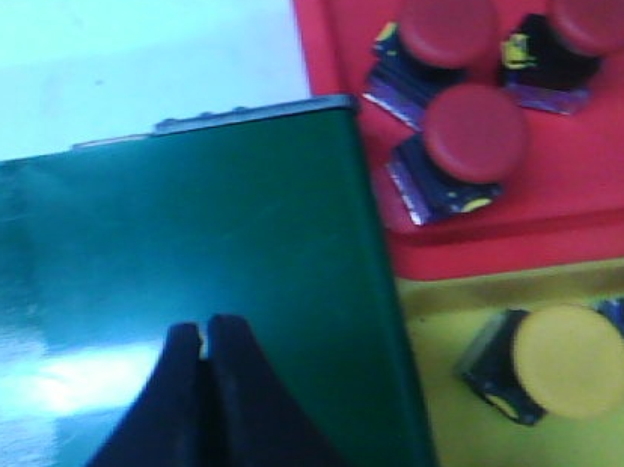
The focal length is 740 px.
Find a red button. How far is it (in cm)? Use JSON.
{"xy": [474, 127], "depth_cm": 27.0}
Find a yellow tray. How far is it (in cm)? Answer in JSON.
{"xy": [621, 461], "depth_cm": 31.2}
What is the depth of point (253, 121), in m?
0.283
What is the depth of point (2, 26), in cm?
37.7
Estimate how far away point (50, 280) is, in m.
0.269
